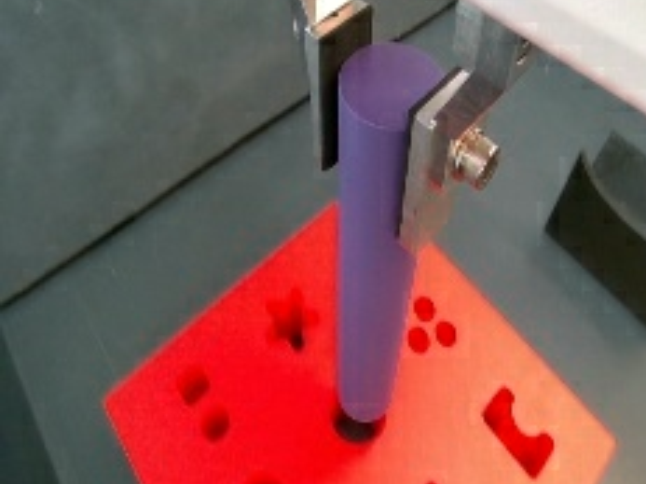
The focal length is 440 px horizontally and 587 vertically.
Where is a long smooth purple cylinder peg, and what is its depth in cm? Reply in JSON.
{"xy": [378, 88], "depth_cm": 13.3}
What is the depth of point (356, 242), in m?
0.160
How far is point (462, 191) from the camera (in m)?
0.429
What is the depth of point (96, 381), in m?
0.324
